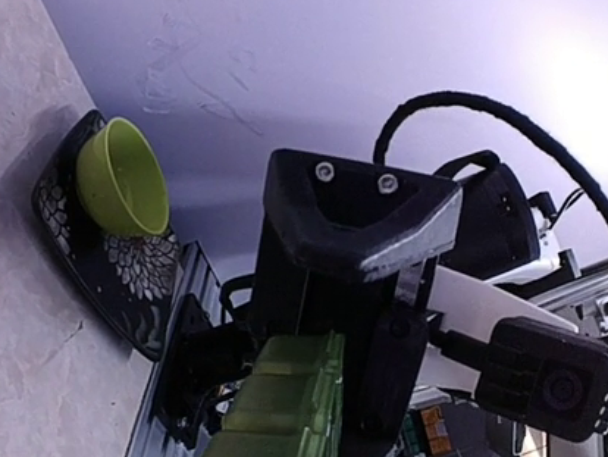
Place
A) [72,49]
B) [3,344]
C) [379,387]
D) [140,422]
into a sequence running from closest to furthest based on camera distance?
[379,387]
[3,344]
[140,422]
[72,49]

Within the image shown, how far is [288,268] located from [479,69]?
0.55 m

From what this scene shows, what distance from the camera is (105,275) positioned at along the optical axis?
0.43 m

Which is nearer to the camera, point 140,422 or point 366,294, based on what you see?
point 366,294

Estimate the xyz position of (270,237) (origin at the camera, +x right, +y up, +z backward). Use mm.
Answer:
(-12, -3, -186)

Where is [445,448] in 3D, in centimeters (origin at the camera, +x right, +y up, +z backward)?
(113.1, -167.6, -367.8)

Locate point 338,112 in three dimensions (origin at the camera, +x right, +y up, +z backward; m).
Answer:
(0.046, 0.148, -0.655)

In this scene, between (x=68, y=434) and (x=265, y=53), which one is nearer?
(x=68, y=434)

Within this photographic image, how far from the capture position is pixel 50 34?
0.48 m

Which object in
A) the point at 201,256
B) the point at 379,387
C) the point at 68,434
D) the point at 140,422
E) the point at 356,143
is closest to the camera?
the point at 379,387

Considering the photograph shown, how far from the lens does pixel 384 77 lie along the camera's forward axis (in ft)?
2.08

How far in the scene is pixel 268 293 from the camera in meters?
0.19

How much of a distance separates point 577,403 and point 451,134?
0.56 metres

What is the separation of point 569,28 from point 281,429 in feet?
2.27

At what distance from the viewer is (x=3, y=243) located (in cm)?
32.1

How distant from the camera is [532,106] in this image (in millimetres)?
656

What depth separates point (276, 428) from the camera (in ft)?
0.32

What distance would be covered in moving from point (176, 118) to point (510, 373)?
56.2cm

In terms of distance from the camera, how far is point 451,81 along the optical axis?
64.0 cm

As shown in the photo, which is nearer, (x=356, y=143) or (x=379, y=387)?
(x=379, y=387)

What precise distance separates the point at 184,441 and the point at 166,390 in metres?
0.05

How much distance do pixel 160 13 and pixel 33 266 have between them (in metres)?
0.37

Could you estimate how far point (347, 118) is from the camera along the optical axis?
0.66 m
